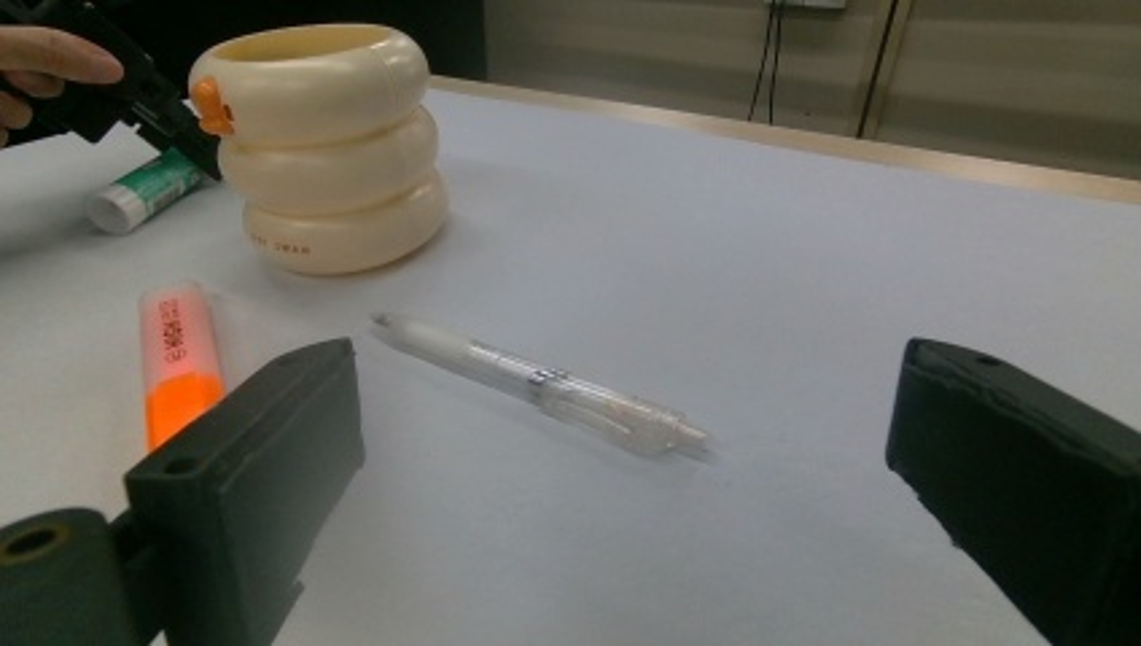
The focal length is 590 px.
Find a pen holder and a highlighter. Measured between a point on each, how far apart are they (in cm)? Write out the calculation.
Pen holder: pixel (308, 92), depth: about 22.9 cm
Highlighter: pixel (178, 348), depth: about 22.1 cm
Difference in the image plane: about 11.0 cm
Depth difference = 22.9 - 22.1 = 0.8 cm
Straight-line distance = sqrt(difference in the image plane^2 + depth difference^2) = sqrt(11.0^2 + 0.8^2) = 11.0 cm
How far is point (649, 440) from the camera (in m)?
0.19
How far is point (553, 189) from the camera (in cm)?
35.3
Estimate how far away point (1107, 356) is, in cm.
21.9
